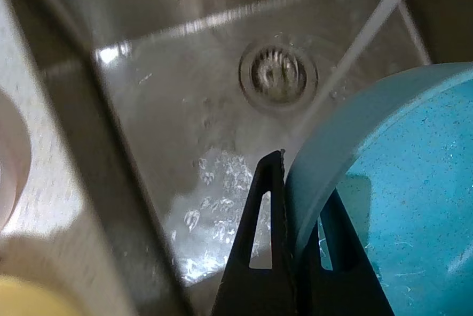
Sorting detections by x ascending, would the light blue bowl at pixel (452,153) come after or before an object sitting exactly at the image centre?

After.

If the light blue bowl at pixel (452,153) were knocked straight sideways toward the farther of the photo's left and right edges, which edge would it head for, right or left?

Left.

